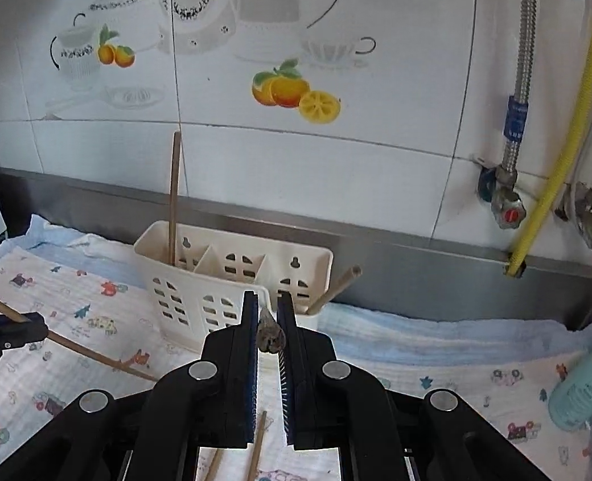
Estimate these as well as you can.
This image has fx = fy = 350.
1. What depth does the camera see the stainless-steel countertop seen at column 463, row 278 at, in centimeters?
40.8 cm
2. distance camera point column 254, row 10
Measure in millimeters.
308 mm
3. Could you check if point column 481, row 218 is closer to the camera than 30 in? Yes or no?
Yes
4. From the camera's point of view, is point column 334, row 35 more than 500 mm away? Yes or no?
No
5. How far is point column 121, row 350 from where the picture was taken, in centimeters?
38.4 cm
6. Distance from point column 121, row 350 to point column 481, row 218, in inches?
18.5 in
